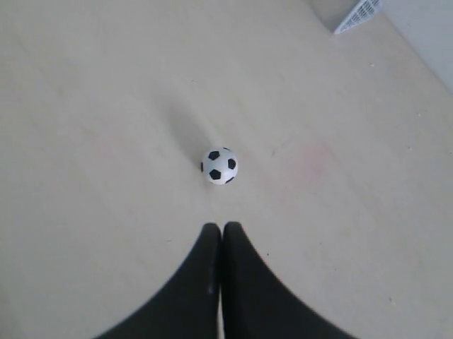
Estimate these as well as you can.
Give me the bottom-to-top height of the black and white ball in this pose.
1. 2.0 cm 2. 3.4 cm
2
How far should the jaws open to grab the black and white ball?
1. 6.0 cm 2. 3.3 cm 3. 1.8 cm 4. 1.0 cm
2
